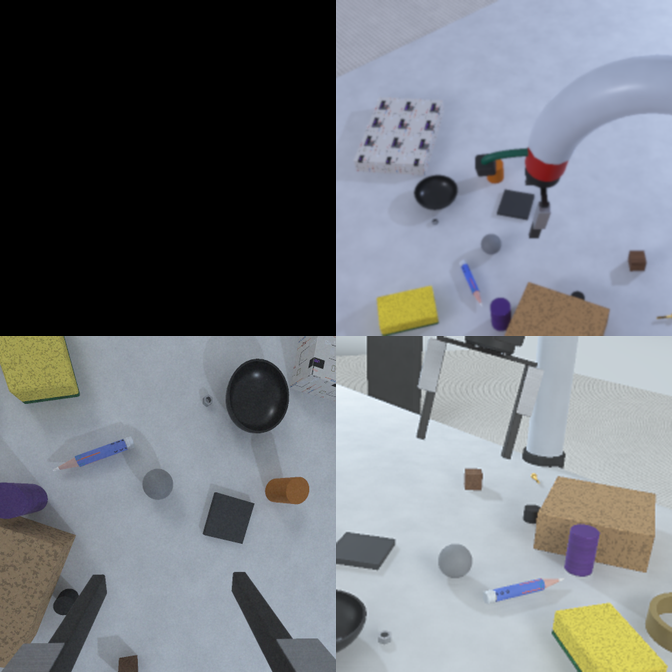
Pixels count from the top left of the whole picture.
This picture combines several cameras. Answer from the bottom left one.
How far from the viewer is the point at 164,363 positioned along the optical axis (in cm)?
27.6

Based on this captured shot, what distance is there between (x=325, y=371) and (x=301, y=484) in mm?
163

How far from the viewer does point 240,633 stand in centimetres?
33.7

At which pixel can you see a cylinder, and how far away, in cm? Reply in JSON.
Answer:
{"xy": [14, 499], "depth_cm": 20.0}

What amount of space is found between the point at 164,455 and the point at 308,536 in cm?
30.2

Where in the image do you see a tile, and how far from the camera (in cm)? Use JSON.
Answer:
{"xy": [227, 518], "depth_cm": 30.5}

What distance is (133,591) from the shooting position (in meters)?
0.292

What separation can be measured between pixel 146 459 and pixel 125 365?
125mm

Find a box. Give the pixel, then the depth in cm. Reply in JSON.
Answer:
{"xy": [13, 582], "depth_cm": 20.6}

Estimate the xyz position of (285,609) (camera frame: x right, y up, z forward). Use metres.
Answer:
(0.224, -0.203, 0.353)

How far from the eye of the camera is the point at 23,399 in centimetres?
23.4

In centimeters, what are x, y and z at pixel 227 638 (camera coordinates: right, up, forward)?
(10.9, -24.4, 33.3)

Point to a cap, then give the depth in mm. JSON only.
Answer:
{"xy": [65, 601], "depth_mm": 253}

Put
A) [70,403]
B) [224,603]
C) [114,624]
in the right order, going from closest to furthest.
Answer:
[70,403] < [114,624] < [224,603]

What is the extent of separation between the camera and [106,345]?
260 millimetres

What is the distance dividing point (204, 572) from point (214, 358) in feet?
1.077

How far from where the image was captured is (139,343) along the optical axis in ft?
0.879

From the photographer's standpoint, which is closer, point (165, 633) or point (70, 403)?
point (70, 403)

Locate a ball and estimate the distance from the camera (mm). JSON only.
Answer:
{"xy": [158, 484], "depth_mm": 244}

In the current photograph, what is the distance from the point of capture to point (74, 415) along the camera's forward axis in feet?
0.847

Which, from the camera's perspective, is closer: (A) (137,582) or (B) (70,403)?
(B) (70,403)

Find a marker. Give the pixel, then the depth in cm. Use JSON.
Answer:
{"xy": [98, 454], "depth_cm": 25.4}

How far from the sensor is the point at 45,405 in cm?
25.1
